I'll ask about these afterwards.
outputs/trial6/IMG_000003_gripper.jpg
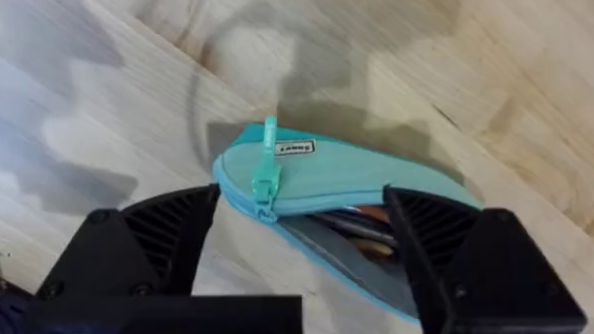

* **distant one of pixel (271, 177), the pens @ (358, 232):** the pens @ (358, 232)
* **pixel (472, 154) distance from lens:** 32.0 centimeters
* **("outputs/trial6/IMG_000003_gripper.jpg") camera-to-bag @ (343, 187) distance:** 23.6 centimeters
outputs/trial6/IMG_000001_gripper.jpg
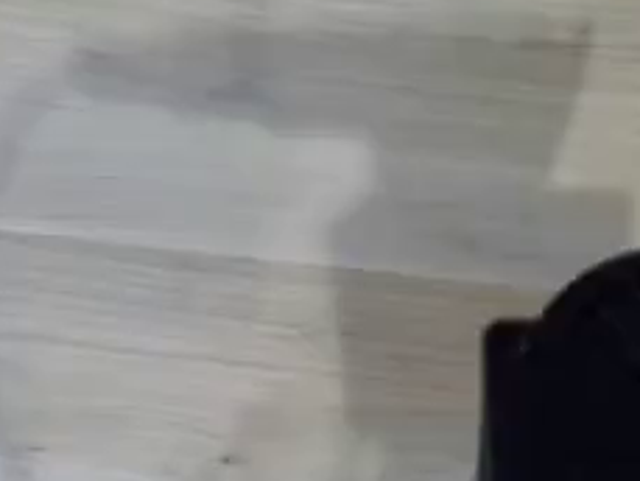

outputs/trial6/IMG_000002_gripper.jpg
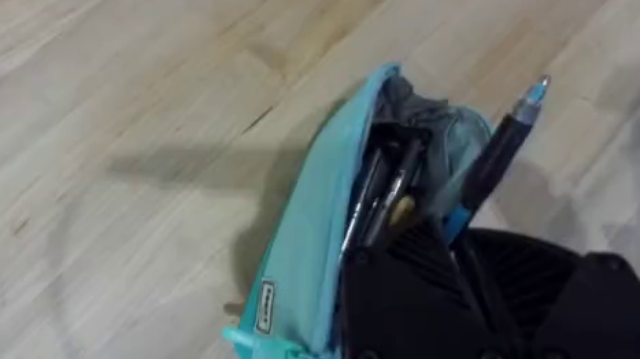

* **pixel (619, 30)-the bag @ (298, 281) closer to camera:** the bag @ (298, 281)
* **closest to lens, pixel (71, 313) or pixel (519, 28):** pixel (71, 313)
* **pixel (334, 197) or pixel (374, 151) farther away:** pixel (374, 151)
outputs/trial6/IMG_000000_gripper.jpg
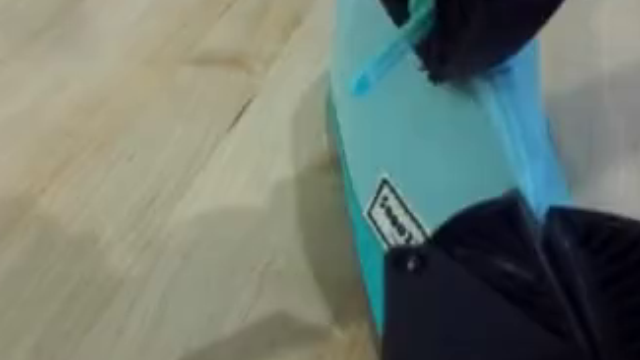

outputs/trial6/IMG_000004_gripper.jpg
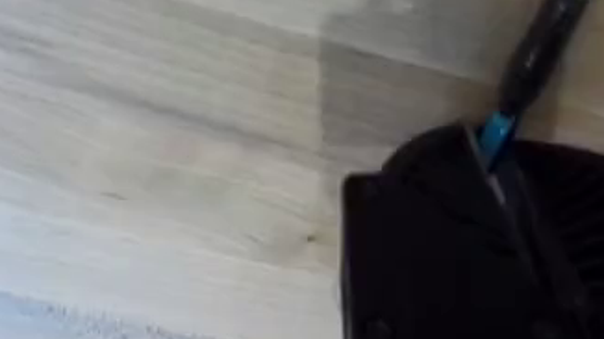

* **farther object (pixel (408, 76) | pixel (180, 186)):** pixel (180, 186)
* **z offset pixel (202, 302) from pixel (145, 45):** 5.8 centimeters
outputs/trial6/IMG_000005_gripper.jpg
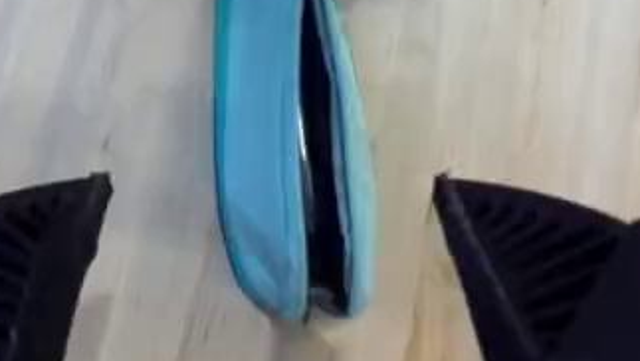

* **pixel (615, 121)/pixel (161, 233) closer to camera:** pixel (161, 233)
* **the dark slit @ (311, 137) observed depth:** 38.5 centimeters
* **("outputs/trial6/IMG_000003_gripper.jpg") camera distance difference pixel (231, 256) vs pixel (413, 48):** 6.2 centimeters
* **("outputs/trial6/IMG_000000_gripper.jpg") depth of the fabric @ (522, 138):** 20.7 centimeters
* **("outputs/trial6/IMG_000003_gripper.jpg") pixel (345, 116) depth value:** 30.8 centimeters
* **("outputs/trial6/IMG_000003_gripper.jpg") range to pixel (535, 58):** 29.4 centimeters
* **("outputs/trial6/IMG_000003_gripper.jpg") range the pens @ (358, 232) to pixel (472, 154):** 12.2 centimeters
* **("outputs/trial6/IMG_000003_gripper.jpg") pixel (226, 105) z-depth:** 30.4 centimeters
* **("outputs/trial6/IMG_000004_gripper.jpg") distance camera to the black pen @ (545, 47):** 17.6 centimeters
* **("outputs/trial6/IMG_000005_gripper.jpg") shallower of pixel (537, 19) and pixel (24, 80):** pixel (24, 80)
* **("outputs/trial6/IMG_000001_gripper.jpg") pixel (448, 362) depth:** 37.8 centimeters
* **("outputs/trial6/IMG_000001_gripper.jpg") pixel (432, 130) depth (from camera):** 37.5 centimeters
